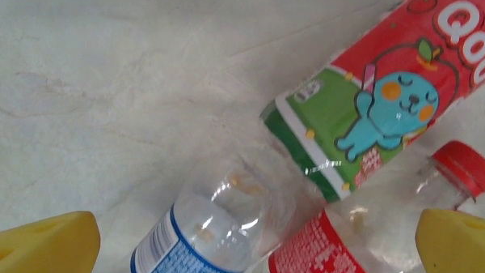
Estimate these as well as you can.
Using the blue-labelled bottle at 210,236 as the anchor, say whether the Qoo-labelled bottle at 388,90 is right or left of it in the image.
right
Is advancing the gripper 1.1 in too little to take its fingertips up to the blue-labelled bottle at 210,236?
yes
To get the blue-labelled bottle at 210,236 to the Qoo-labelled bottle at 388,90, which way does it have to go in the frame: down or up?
up
